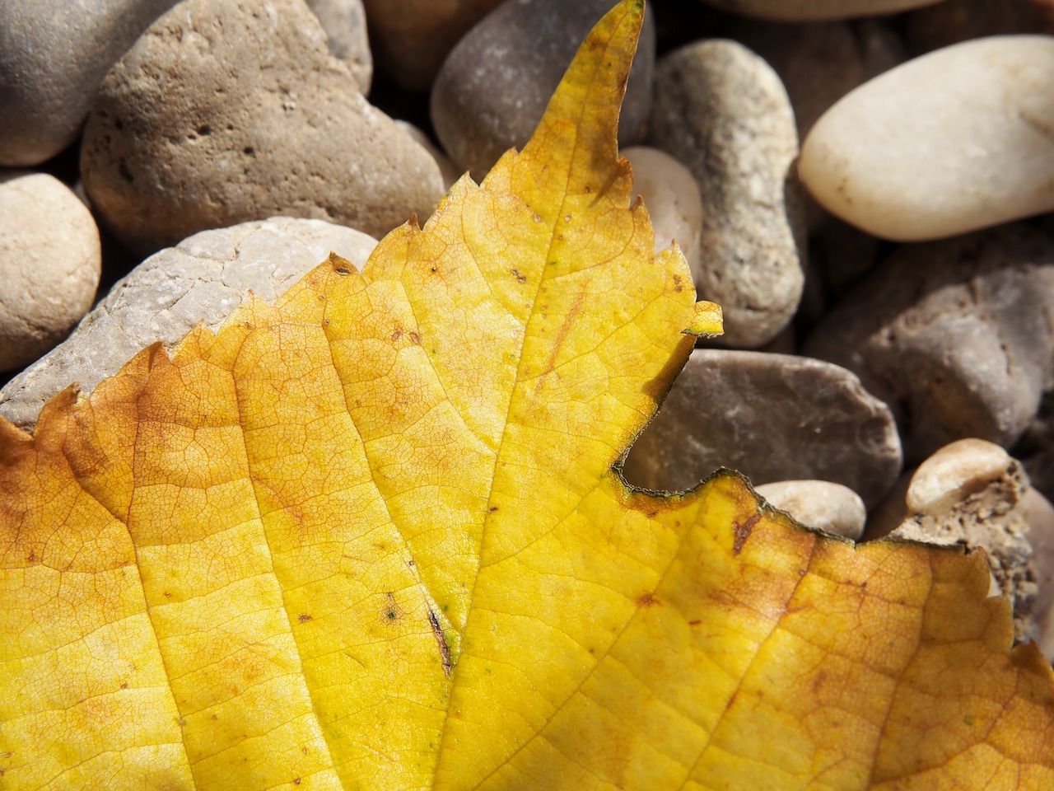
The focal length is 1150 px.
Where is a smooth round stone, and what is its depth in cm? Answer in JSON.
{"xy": [737, 181], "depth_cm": 11.4}
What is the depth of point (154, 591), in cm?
7.1
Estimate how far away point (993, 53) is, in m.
0.11
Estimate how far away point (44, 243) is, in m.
0.09
